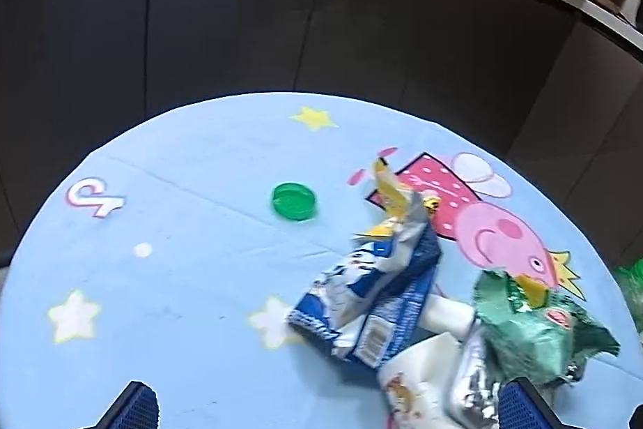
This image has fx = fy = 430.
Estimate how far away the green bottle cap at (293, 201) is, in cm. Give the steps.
Actual span ≈ 3.7 cm
Opposite edges: (272, 201), (315, 201)
Span in pixels = 315 − 272 = 43 px
Depth = focal length × actual span / span in pixels = 430 × 3.7 / 43 = 37.0 cm
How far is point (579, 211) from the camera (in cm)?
140.3
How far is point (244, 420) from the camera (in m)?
0.229
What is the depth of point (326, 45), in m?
0.863
